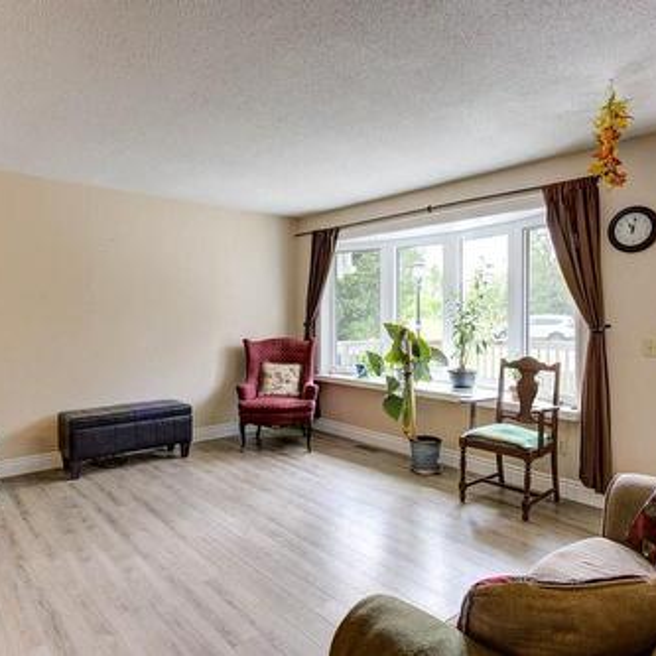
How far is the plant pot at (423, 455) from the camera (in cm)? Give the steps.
Edges: (425, 434), (425, 475)
Real size ≈ 34.1 cm
Size in pixels = 475 - 434 = 41 px
Focal length ≈ 510 px
Depth = focal length * real size / size in pixels = 510 * 34.1 / 41 = 424.2 cm
